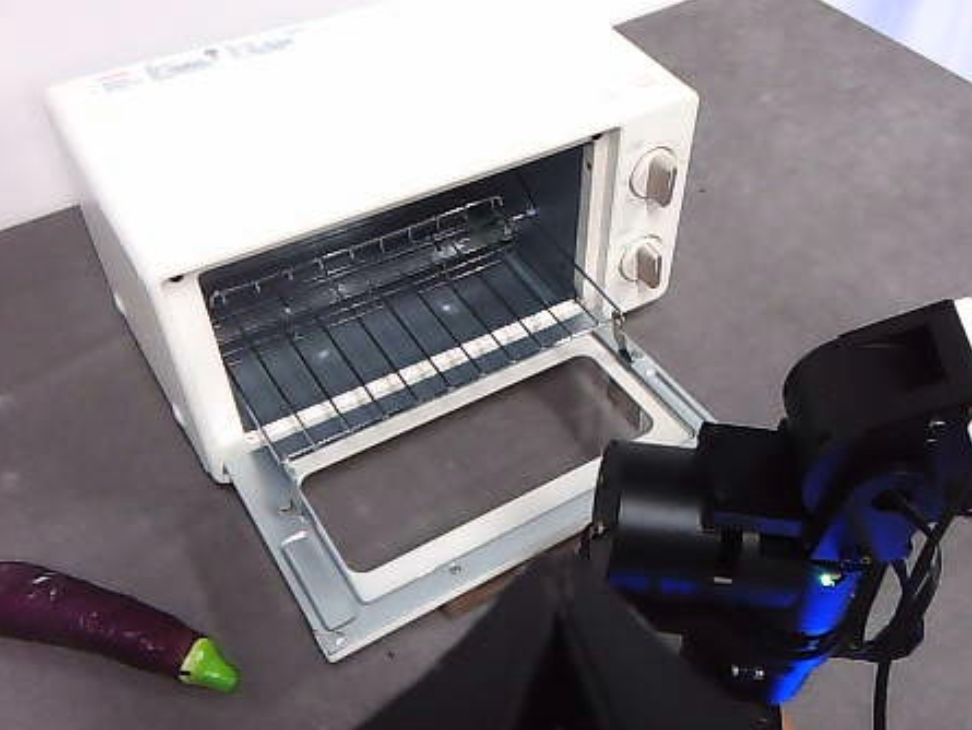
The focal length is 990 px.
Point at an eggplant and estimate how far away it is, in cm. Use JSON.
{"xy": [22, 602], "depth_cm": 55.6}
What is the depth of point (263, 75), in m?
0.624
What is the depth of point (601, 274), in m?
0.702
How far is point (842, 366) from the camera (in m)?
0.378
